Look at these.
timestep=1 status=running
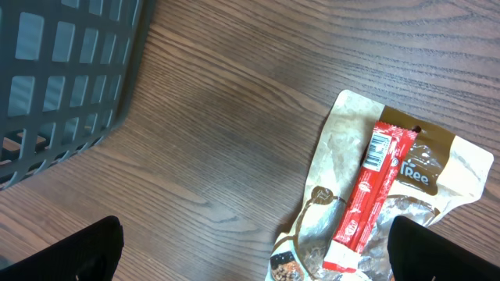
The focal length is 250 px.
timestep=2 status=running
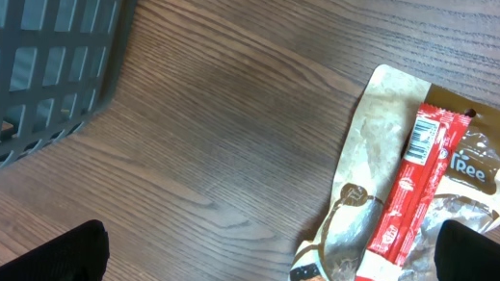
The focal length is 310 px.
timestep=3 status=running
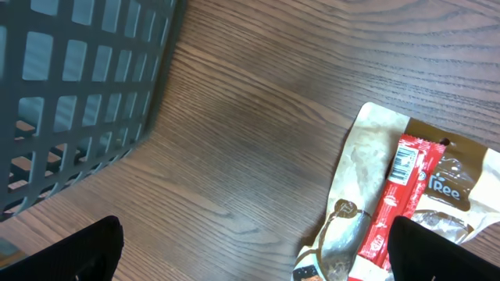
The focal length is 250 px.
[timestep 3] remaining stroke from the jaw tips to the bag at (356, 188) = 14 centimeters
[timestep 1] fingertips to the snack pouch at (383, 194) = 18 centimeters
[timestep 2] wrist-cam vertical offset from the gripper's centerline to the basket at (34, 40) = 4 centimeters up
